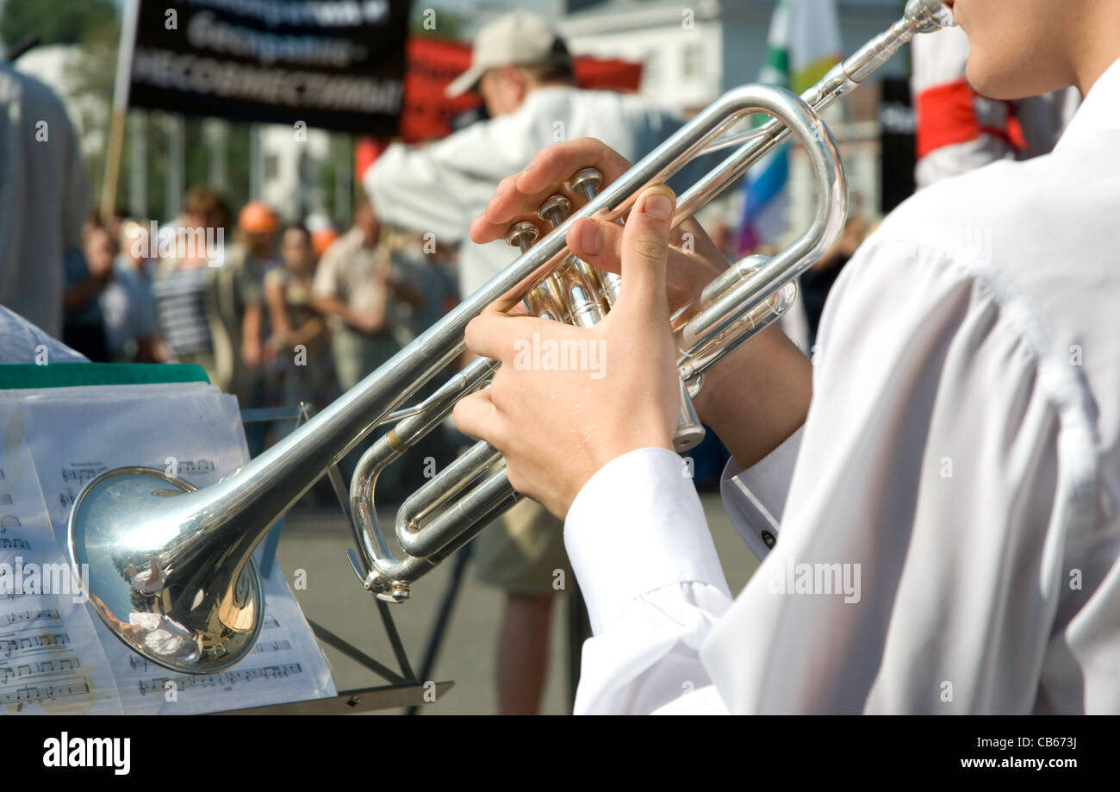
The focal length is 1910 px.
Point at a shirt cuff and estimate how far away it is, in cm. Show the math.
Pixel: (638, 533)
Opposite edges: (594, 632), (675, 455)
Span in pixels = sqrt((675 - 594)^2 + (632 - 455)^2) = 195 px
Actual span: about 9.1 cm
Depth = focal length * actual span / span in pixels = 1910 * 9.1 / 195 = 89.1 cm
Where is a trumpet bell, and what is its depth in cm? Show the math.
Pixel: (161, 575)
Opposite edges: (85, 488), (238, 660)
Span in pixels = sqrt((238 - 85)^2 + (660 - 488)^2) = 230 px
Actual span: about 13.0 cm
Depth = focal length * actual span / span in pixels = 1910 * 13.0 / 230 = 108.0 cm
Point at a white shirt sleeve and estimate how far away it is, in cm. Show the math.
Pixel: (857, 521)
Opposite edges: (579, 709), (1067, 369)
Span in pixels = sqrt((1067 - 579)^2 + (709 - 369)^2) = 595 px
Actual span: about 25.4 cm
Depth = focal length * actual span / span in pixels = 1910 * 25.4 / 595 = 81.5 cm
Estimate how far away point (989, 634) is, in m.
0.807
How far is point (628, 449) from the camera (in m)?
0.901
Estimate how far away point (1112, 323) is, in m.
0.806
